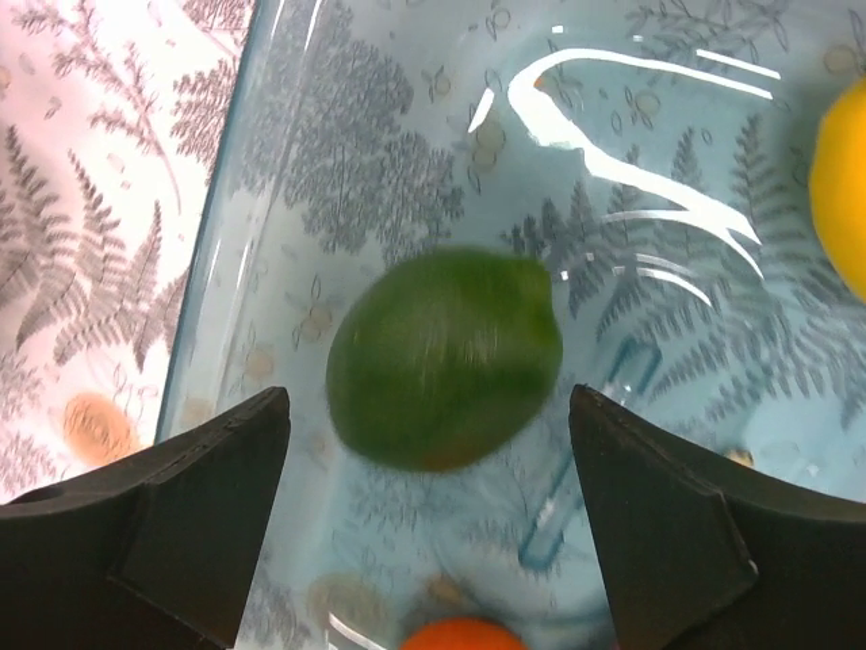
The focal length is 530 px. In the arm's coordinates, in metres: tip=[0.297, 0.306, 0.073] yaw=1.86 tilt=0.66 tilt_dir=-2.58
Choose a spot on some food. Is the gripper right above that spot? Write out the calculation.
Food: at (447, 355)
Going straight down, the gripper lands at: (428, 399)
Offset right in the image ~ 0.005 m
Offset up in the image ~ 0.013 m
Image right, in the arm's axes = (cos(yaw), sin(yaw)) = (cos(1.86), sin(1.86)) = (-0.285, 0.958)
Image up, in the arm's axes = (-sin(yaw), cos(yaw)) = (-0.958, -0.285)
Move = offset right * image right + offset up * image up = 0.005 * (-0.285, 0.958) + 0.013 * (-0.958, -0.285) = (-0.014, 0.001) m
Goal = tip + move = (0.297, 0.306) + (-0.014, 0.001) = (0.283, 0.307) m
Distance to move = sqrt((-0.014)**2 + 0.001**2) = 0.014 m
Lined up (within 0.02 m)? 0.014 < 0.02, so yes
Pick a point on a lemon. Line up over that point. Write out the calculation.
Lemon: at (836, 179)
Going straight down, the gripper lands at: (428, 399)
Offset right in the image ~ 0.104 m
Offset up in the image ~ 0.060 m
Image right, in the arm's axes = (cos(yaw), sin(yaw)) = (cos(1.86), sin(1.86)) = (-0.285, 0.958)
Image up, in the arm's axes = (-sin(yaw), cos(yaw)) = (-0.958, -0.285)
Move = offset right * image right + offset up * image up = 0.104 * (-0.285, 0.958) + 0.060 * (-0.958, -0.285) = (-0.087, 0.083) m
Goal = tip + move = (0.297, 0.306) + (-0.087, 0.083) = (0.210, 0.389) m
Distance to move = sqrt((-0.087)**2 + 0.083**2) = 0.120 m
Lined up already (within 0.02 m)? 0.120 >= 0.02, so no
